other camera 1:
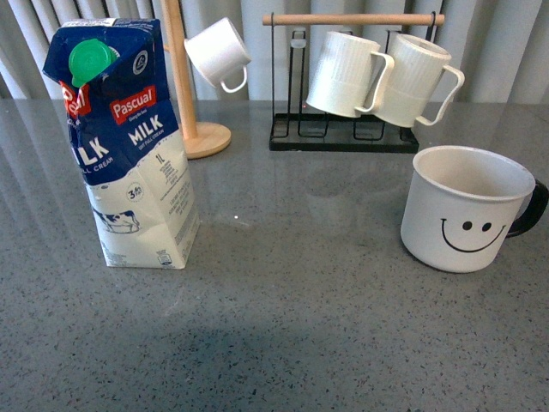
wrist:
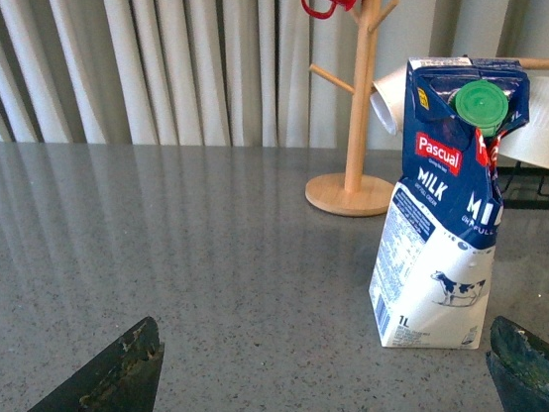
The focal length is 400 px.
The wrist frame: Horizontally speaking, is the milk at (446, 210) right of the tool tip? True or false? True
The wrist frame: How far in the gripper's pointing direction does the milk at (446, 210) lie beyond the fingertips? 14.2 centimetres
